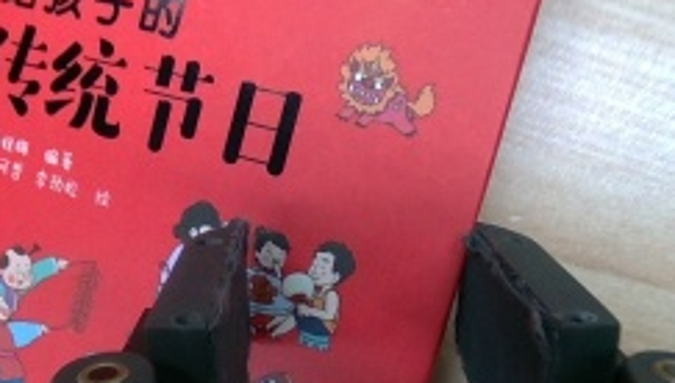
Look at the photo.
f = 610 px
Along the camera's viewing axis, the surface at (504, 259) is 8.3 centimeters out.
The range from the camera to the surface at (337, 367) is 9.5 centimeters.
The z-distance from the camera to the surface at (162, 195) is 10.2 centimeters.
The actual distance between the surface at (162, 195) and the surface at (504, 259) is close to 5.7 centimeters.
Relative to the camera, the surface at (6, 148) sits at a depth of 11.3 centimeters.
The distance from the camera to the surface at (265, 162) is 9.9 centimeters.
